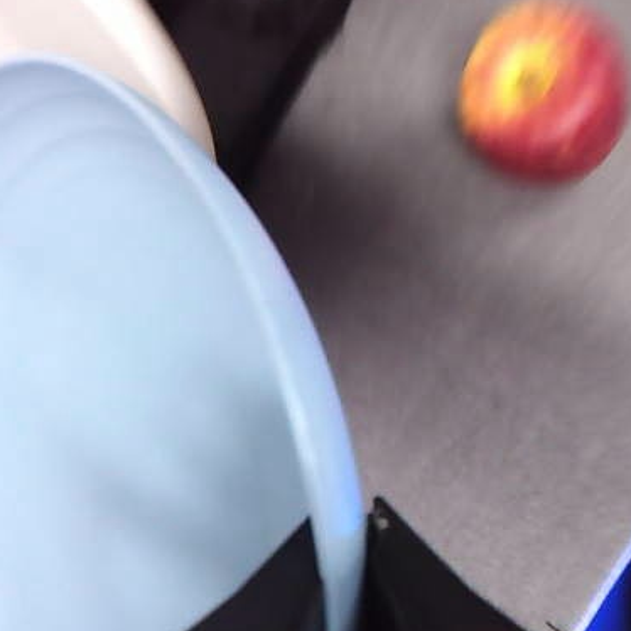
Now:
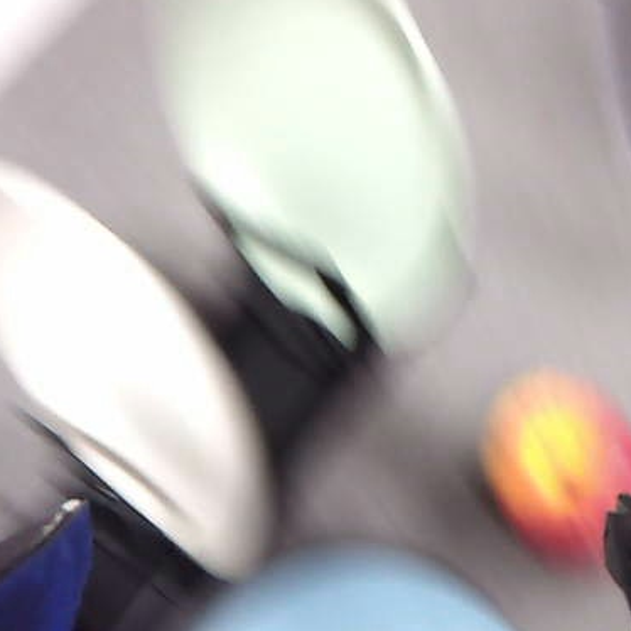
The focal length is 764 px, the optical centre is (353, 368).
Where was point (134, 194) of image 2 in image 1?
out of view
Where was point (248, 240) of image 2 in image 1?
out of view
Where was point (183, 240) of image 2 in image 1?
out of view
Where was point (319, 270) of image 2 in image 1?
out of view
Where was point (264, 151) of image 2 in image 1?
out of view
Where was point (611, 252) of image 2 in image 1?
out of view
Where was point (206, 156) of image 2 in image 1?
out of view
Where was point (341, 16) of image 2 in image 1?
out of view
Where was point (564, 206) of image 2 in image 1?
out of view
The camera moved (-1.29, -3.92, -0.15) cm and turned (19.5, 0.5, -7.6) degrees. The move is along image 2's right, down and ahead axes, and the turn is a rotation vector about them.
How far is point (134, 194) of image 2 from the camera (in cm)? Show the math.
Match in image 1: out of view, so can't triangulate
Depth by eye ≈ 60.0 cm
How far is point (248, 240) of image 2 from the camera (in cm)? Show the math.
Match in image 1: out of view, so can't triangulate
Depth by eye ≈ 44.7 cm
